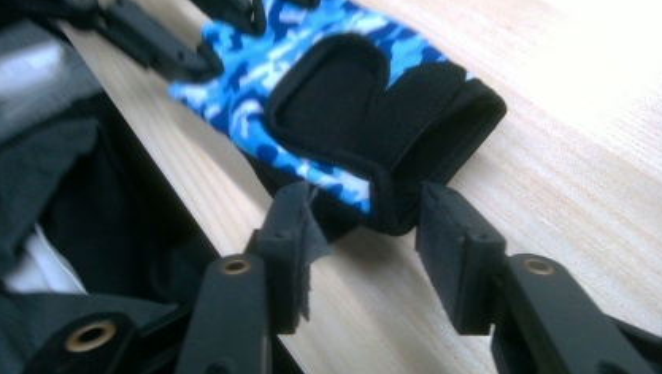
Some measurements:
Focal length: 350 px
- the point at (100, 26) depth value: 13.4 cm
- lens-to-point at (35, 289) distance: 22.5 cm
- depth order the point at (440, 208) vs the point at (384, 113) - farther: the point at (384, 113)
- distance from camera to the point at (18, 222): 23.6 cm
- depth to the point at (354, 87): 12.9 cm
- dist the point at (354, 87) to the point at (440, 208): 6.6 cm
- point-to-point distance the point at (384, 113)–the point at (472, 297): 6.9 cm
- the point at (472, 297) distance from lens: 7.1 cm
